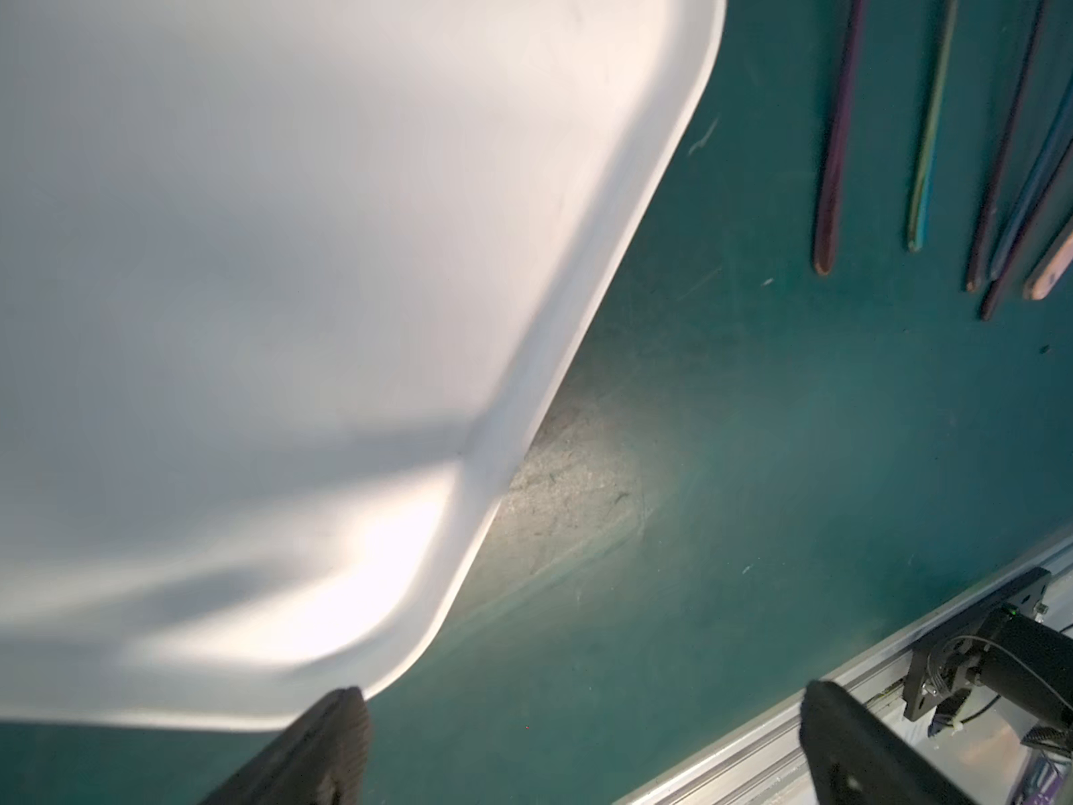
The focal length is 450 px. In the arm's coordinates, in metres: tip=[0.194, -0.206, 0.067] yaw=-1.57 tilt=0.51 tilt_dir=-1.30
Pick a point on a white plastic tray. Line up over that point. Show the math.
White plastic tray: at (296, 216)
Spot straight below the gripper: (501, 550)
Offset right in the picture ≈ -0.039 m
Offset up in the picture ≈ 0.088 m
Picture right, in the arm's axes = (cos(yaw), sin(yaw)) = (cos(-1.57), sin(-1.57)) = (0.001, -1.000)
Picture up, in the arm's axes = (-sin(yaw), cos(yaw)) = (1.000, 0.001)
Move = offset right × picture right + offset up × picture up = -0.039 × (0.001, -1.000) + 0.088 × (1.000, 0.001) = (0.088, 0.039) m
Target = tip + move = (0.194, -0.206) + (0.088, 0.039) = (0.282, -0.167) m
Distance to move = √(0.088² + 0.039²) = 0.096 m
Lined up to begin with (within 0.02 m)? 0.096 ≥ 0.02, so no
